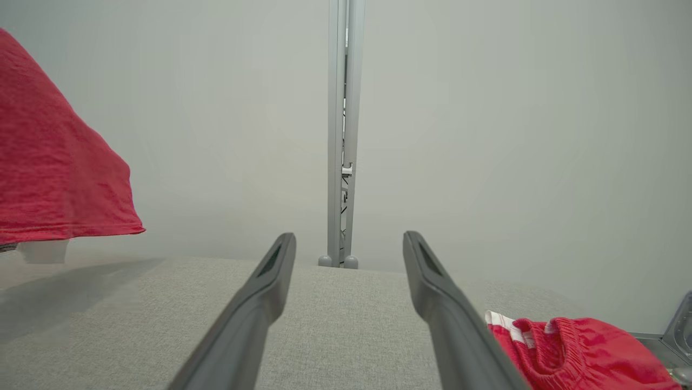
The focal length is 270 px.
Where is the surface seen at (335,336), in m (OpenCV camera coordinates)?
(-0.012, 0.131, 0.292)

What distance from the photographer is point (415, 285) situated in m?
0.09

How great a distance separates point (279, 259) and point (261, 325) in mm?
22

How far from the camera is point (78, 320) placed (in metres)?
0.29

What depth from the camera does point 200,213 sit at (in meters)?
0.74

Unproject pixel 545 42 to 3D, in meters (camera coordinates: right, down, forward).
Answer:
(0.420, -0.366, 0.545)

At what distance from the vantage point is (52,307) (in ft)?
1.01

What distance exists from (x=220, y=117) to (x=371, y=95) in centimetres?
36.8

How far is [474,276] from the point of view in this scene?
2.408 ft

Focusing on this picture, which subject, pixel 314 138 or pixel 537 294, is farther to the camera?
pixel 314 138

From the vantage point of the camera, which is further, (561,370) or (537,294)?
(537,294)

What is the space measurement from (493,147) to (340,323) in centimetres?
54.8

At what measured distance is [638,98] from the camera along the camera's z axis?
0.55 metres

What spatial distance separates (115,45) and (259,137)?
1.310 feet

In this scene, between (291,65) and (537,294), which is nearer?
(537,294)

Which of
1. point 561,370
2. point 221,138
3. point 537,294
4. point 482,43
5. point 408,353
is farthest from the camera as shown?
point 221,138

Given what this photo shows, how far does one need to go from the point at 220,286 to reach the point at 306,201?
1.183 feet

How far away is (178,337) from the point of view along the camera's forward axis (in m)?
0.28

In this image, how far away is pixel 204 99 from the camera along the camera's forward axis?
639mm

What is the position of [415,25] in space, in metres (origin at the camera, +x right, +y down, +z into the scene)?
(0.146, -0.406, 0.562)

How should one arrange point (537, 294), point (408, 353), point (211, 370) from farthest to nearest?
point (537, 294) → point (408, 353) → point (211, 370)

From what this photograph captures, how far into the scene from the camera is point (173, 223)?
2.484ft

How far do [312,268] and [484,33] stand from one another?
1.960ft
